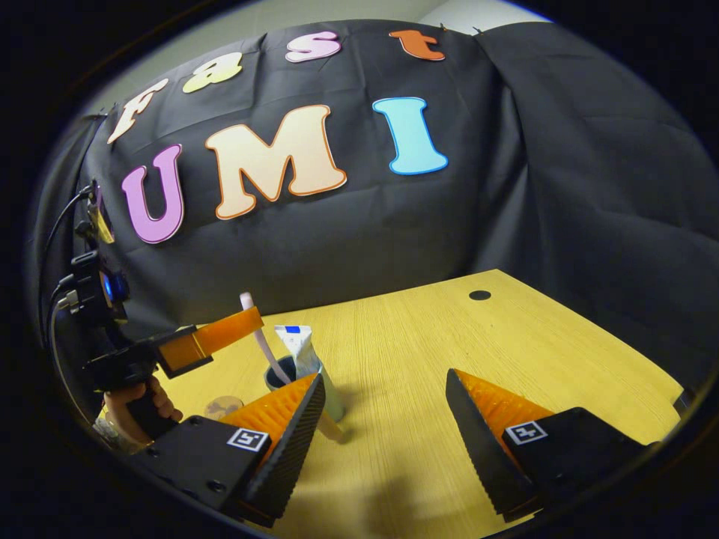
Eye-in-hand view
1. Find the worktop and give the pixel. (Use 'None' if it's out of view.)
(502, 337)
2. Can you tell how far the surface at (391, 248) is from the camera in inches? Round it.
I'd say 25 inches.
3. Where in the image can you see a small round coaster? (Use 'None' if it's out of view.)
(223, 406)
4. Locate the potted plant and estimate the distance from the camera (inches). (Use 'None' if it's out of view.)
None
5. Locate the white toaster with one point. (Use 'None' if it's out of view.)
None
6. How far does the surface at (329, 287) lie from the point of view of this shot in inches? Round it.
26 inches.
